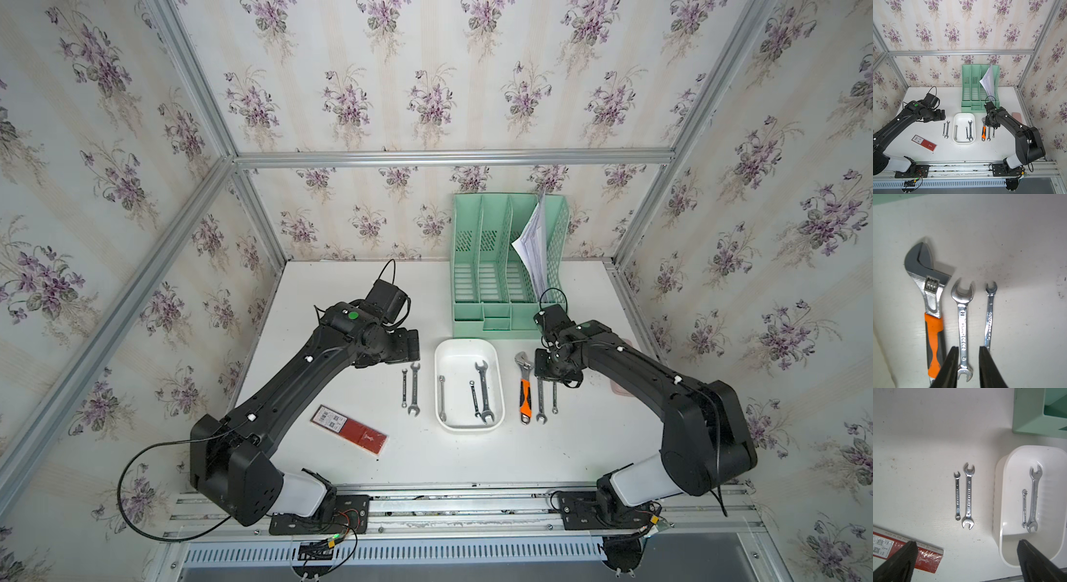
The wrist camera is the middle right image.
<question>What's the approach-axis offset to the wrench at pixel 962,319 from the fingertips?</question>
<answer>Approximately 0.056 metres.</answer>
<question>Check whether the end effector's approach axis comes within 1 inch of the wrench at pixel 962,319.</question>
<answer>Yep.</answer>
